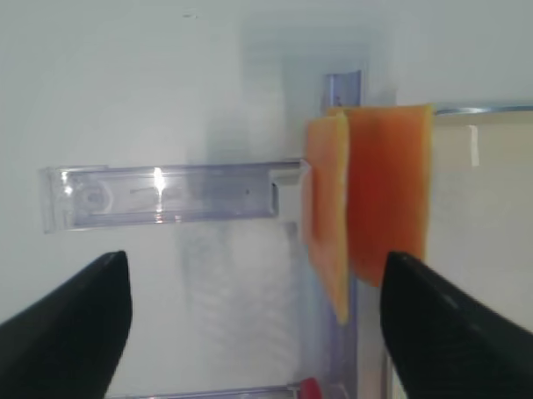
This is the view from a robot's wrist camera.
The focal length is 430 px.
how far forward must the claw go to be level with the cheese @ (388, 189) 7.3 cm
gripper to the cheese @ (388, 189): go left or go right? right
